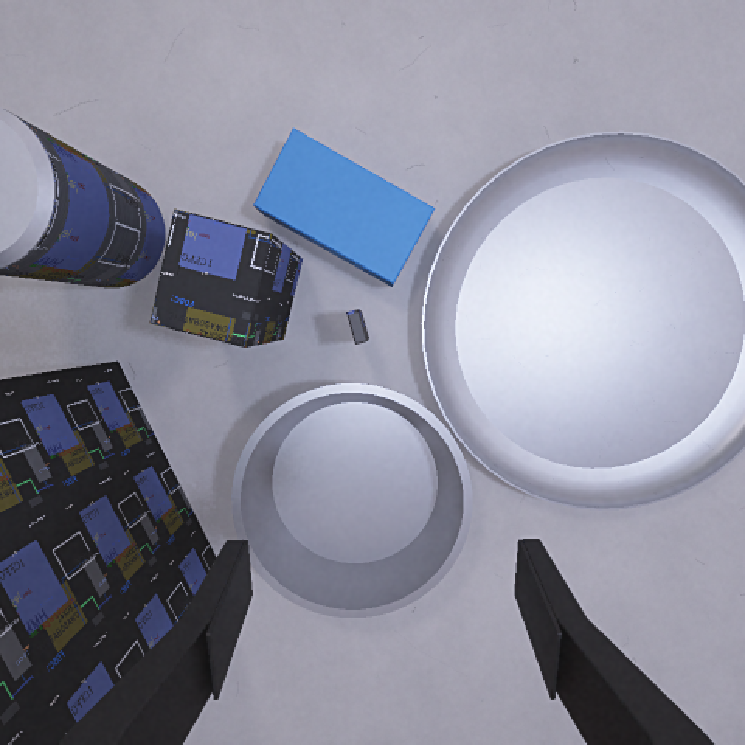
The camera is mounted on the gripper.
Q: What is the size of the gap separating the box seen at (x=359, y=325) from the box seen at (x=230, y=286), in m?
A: 0.04 metres.
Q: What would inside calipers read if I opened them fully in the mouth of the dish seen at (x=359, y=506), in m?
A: 0.12 metres.
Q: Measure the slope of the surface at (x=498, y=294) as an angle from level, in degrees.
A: 0 degrees.
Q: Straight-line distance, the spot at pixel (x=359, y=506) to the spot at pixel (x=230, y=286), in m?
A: 0.17 metres.
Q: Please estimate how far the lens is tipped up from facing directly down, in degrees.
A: 5 degrees.
